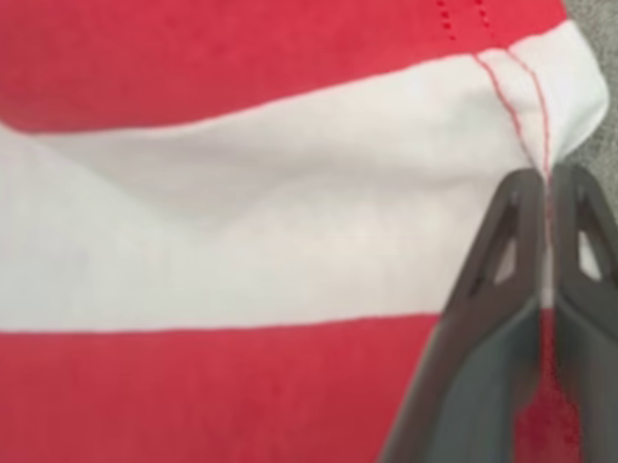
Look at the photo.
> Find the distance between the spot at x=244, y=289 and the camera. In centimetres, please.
12
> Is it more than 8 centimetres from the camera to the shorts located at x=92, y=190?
Yes.
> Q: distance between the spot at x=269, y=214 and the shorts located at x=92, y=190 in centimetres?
3
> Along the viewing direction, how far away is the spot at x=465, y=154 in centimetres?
11
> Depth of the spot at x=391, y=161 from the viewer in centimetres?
11
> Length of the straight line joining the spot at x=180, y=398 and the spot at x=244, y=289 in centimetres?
2
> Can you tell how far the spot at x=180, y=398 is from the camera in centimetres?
12
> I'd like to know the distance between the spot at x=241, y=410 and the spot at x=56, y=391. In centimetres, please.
3
